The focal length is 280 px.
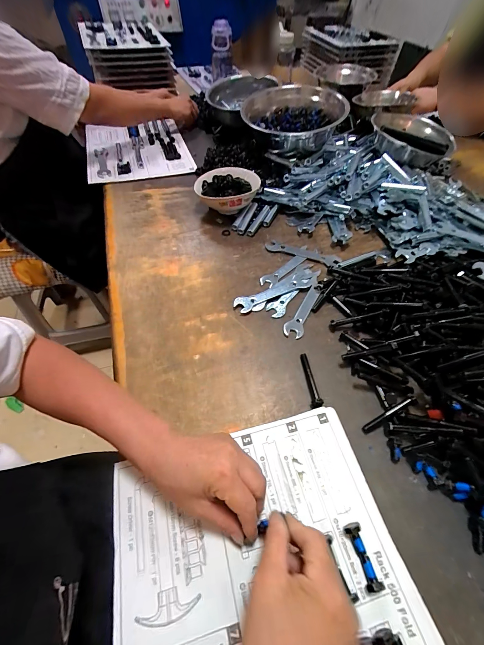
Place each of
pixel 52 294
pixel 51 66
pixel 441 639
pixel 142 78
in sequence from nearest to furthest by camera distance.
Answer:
1. pixel 441 639
2. pixel 51 66
3. pixel 142 78
4. pixel 52 294

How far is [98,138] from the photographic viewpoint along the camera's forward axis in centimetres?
87.4

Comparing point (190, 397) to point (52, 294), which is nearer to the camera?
point (190, 397)

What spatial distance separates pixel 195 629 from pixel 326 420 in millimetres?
238

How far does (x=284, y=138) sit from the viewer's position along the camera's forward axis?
0.67 metres

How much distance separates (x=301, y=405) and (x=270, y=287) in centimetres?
22.4

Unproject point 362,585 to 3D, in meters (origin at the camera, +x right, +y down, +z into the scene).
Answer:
(0.117, 0.255, 0.270)

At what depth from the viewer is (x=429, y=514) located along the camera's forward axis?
0.32 meters

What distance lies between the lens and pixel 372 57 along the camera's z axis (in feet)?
4.47

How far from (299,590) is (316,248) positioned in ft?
1.75

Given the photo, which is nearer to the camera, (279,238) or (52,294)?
(279,238)

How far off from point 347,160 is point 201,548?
839 mm

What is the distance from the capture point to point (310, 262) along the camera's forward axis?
0.56 meters

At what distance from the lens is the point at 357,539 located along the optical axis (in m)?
0.28

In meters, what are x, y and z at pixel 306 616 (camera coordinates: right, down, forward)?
(0.045, 0.205, 0.195)

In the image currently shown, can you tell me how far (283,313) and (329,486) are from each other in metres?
0.26

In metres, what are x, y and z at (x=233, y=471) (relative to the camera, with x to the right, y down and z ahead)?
(-0.008, 0.141, 0.263)

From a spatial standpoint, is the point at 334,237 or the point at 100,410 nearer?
the point at 100,410

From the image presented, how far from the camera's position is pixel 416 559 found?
293 mm

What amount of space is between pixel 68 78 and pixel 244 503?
33.71 inches

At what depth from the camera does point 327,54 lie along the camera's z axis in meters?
1.55

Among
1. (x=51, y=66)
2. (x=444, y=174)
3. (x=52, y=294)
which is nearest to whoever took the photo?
(x=51, y=66)

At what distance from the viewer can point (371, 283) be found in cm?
49.2
